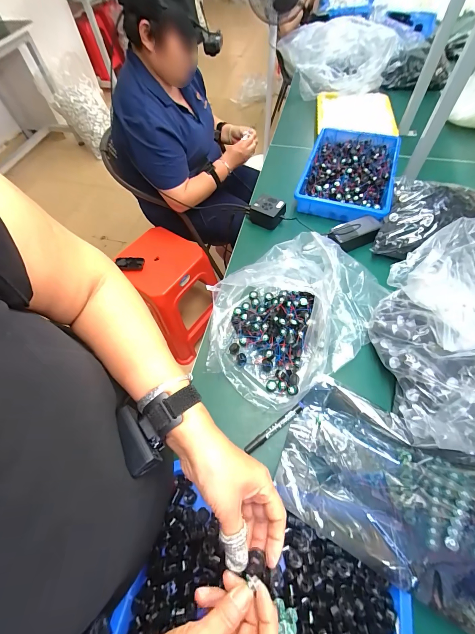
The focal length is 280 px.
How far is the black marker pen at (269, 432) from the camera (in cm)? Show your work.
Opposite edges: (245, 452), (302, 406)
Real span parallel to the image plane ≈ 13.1 cm
Span in the image = sqrt((302 - 245)^2 + (452 - 406)^2) = 73 px
Depth = focal length * real span / span in the image = 280 * 13.1 / 73 = 50.2 cm
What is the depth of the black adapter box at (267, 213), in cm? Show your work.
Opposite edges: (249, 206), (282, 218)
Real span parallel to the image plane ≈ 9.8 cm
Span in the image = sqrt((282 - 249)^2 + (218 - 206)^2) = 35 px
Depth = focal length * real span / span in the image = 280 * 9.8 / 35 = 78.4 cm
